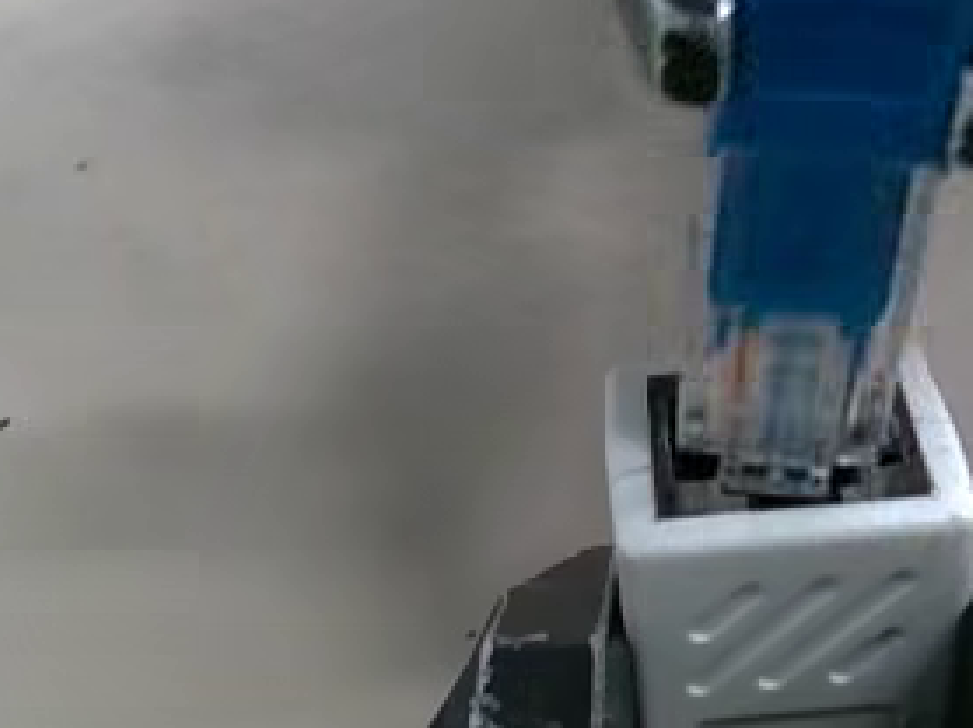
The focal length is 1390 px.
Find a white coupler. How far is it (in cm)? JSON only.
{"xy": [792, 701], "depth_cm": 8.2}
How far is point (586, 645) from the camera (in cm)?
7.8
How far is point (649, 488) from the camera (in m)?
0.080
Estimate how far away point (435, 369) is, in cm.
12.4
